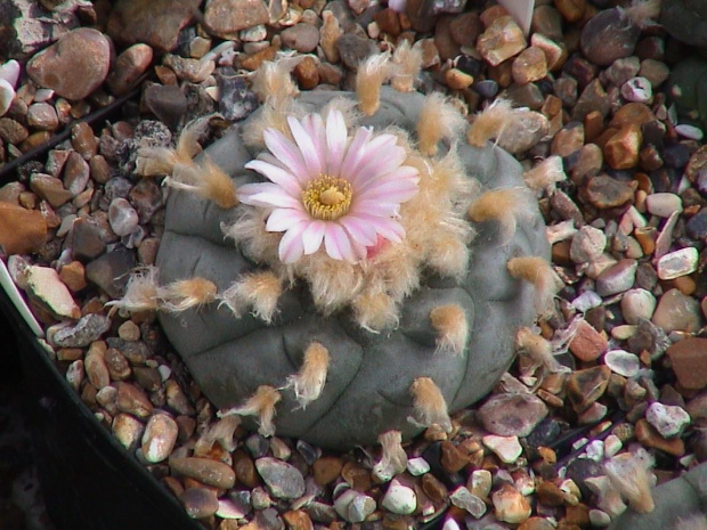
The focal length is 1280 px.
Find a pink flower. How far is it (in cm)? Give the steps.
Pixel: (331, 188)
Edges: (242, 186), (411, 197)
Size in the image = √((411 - 242)² + (197 - 186)²) = 169 px
Actual size ≈ 3.0 cm
Depth = focal length · actual size / size in the image = 1280 · 3.0 / 169 = 22.7 cm
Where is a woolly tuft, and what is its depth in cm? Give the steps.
Pixel: (310, 375)
Edges: (300, 406), (321, 344)
Size in the image = √((321 - 300)² + (406 - 344)²) = 65 px
Actual size ≈ 1.1 cm
Depth = focal length · actual size / size in the image = 1280 · 1.1 / 65 = 21.7 cm
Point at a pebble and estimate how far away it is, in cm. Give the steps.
Pixel: (73, 64)
Edges: (32, 80), (110, 47)
Size in the image = √((110 - 32)² + (80 - 47)²) = 85 px
Actual size ≈ 1.9 cm
Depth = focal length · actual size / size in the image = 1280 · 1.9 / 85 = 28.6 cm
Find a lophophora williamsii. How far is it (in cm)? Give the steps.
Pixel: (348, 258)
Edges: (119, 306), (536, 213)
Size in the image = √((536 - 119)² + (306 - 213)²) = 427 px
Actual size ≈ 7.8 cm
Depth = focal length · actual size / size in the image = 1280 · 7.8 / 427 = 23.4 cm
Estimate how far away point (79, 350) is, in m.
0.265
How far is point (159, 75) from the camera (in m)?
0.289
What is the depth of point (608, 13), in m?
0.294
